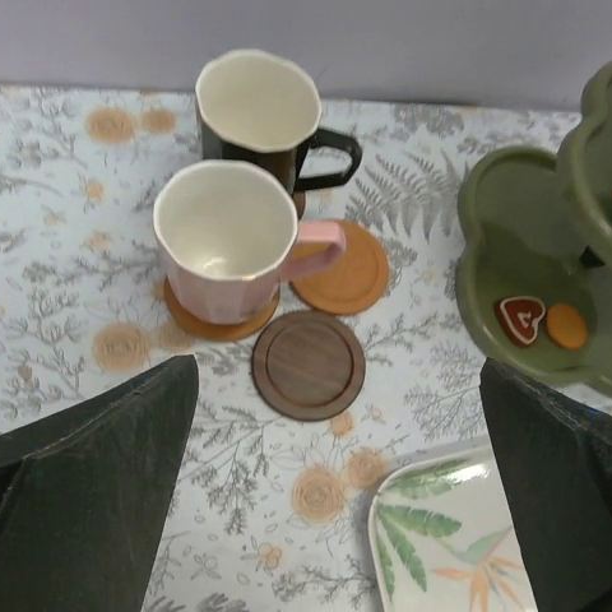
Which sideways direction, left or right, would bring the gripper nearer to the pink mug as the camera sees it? Left
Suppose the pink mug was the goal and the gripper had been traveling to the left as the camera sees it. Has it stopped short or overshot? Stopped short
